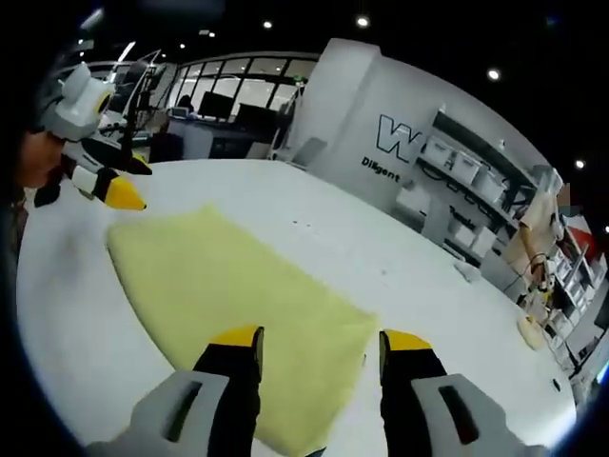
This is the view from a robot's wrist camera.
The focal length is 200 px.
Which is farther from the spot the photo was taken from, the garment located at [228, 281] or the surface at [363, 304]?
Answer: surface at [363, 304]
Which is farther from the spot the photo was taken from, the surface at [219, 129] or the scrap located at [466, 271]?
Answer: surface at [219, 129]
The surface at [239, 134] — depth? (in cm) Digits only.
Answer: 193.5
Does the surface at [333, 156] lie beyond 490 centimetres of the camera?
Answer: No.
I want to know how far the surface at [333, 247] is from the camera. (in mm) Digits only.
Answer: 429
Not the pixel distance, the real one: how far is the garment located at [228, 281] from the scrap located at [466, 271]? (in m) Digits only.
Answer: 0.822
